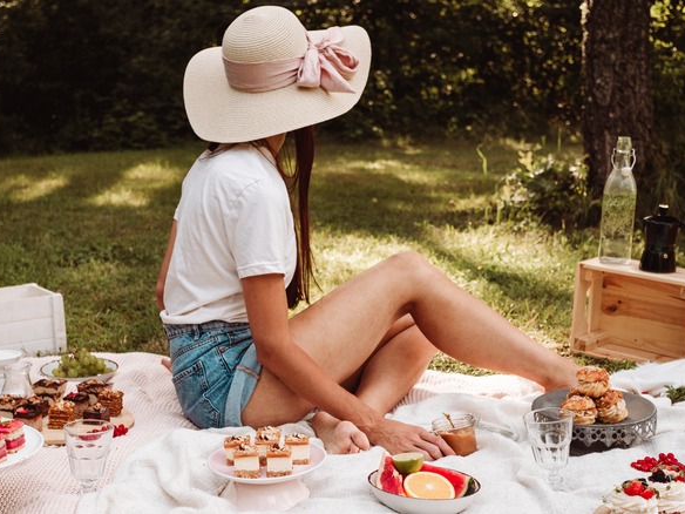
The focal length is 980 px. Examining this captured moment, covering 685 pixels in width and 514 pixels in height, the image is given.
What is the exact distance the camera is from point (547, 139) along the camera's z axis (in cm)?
1141

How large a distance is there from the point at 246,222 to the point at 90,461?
828 mm

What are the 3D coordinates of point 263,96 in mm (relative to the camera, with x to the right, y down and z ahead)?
(-250, -505, 3077)

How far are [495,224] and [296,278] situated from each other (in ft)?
11.9

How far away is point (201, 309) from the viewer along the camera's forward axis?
122 inches

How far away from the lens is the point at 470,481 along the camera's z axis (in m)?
2.66

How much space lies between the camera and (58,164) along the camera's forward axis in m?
9.92

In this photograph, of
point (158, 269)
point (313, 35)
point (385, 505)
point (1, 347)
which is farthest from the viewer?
point (158, 269)

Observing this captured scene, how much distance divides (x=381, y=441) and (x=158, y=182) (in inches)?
245

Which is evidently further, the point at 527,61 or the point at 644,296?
the point at 527,61

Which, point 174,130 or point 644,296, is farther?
point 174,130

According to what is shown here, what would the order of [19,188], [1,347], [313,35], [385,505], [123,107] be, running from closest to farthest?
[385,505] → [313,35] → [1,347] → [19,188] → [123,107]

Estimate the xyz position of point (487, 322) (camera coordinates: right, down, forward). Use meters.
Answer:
(0.49, 0.22, 3.31)

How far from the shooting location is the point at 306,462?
8.94ft

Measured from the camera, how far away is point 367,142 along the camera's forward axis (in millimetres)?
11685

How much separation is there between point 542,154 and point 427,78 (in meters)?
2.45

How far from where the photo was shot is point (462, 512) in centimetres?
264

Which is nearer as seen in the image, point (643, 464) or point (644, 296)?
point (643, 464)

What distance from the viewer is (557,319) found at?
485 centimetres

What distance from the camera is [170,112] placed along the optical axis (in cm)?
1187

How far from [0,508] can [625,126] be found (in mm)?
4906

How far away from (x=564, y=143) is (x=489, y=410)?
804cm

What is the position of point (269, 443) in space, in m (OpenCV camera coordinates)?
(-0.20, 0.51, 2.67)
